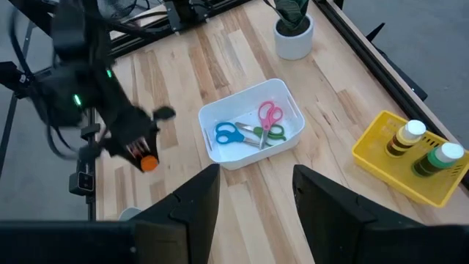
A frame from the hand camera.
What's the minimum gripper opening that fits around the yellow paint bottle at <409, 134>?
approximately 3.4 centimeters

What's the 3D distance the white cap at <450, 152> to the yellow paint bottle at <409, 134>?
approximately 5.7 centimeters

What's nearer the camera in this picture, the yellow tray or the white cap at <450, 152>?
the white cap

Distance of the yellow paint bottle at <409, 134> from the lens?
approximately 38.5 centimeters

